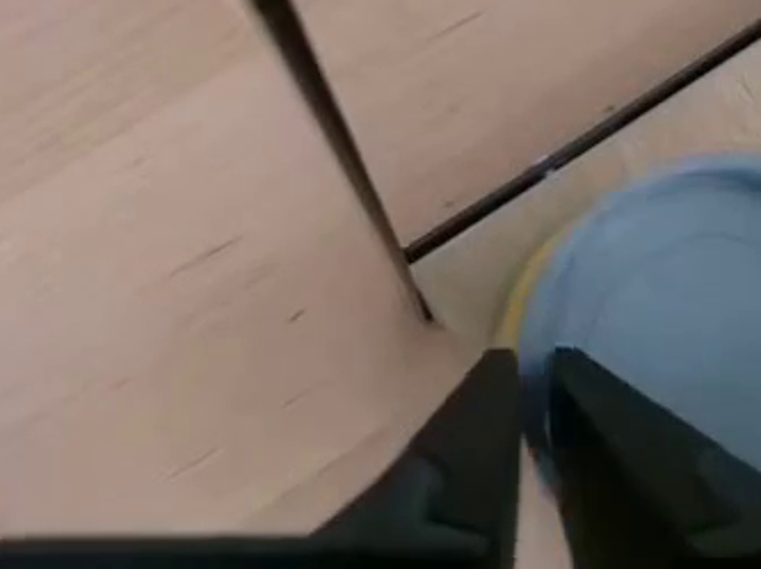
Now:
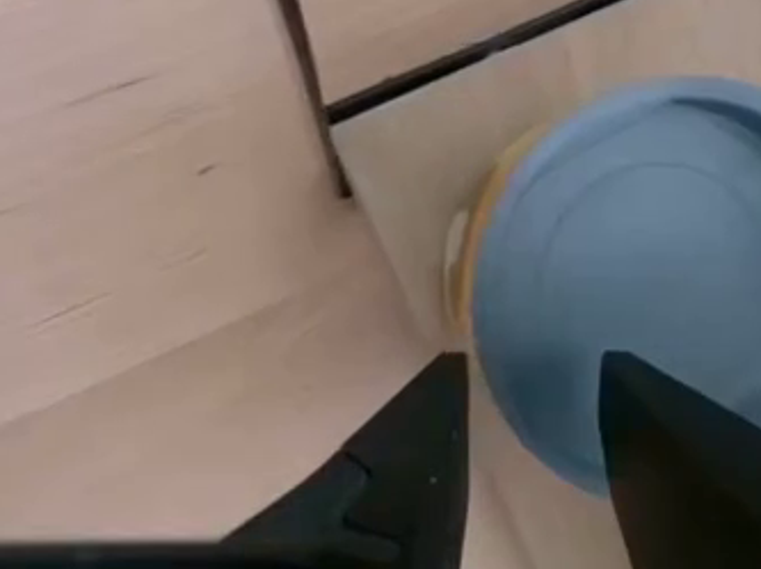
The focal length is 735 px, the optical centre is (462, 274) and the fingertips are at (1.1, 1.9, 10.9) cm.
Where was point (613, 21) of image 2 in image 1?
[659, 122]
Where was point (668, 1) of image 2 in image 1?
[708, 93]
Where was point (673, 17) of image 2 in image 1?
[715, 106]
